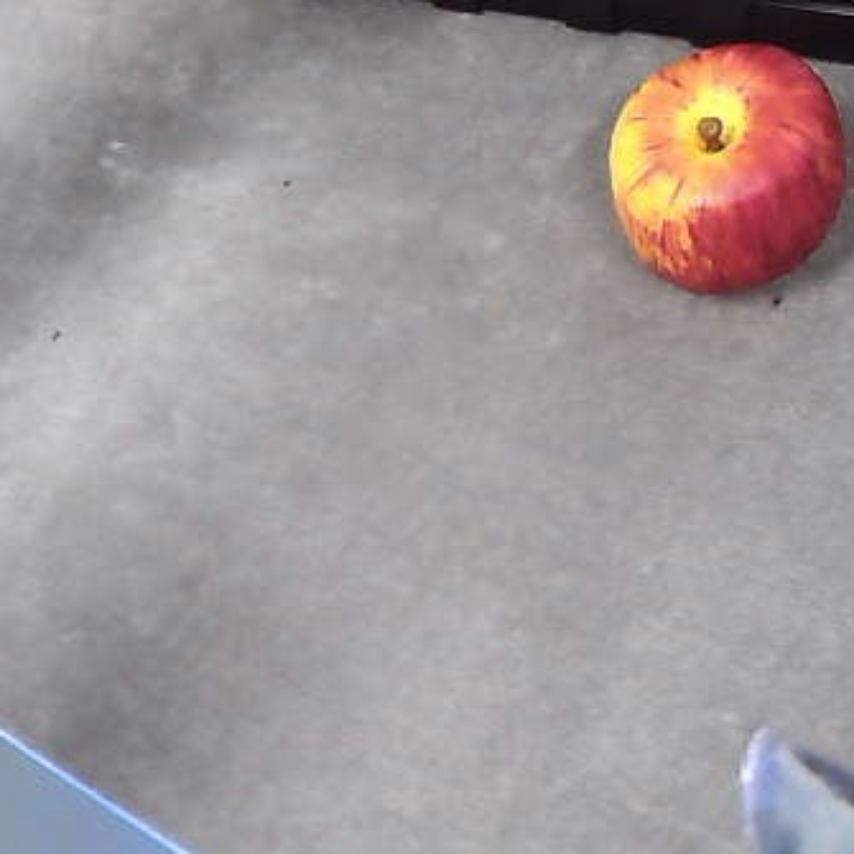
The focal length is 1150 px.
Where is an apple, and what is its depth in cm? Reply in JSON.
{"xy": [730, 138], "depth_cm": 34.5}
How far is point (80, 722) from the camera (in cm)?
41.9
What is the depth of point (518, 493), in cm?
39.1
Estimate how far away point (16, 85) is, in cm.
59.7
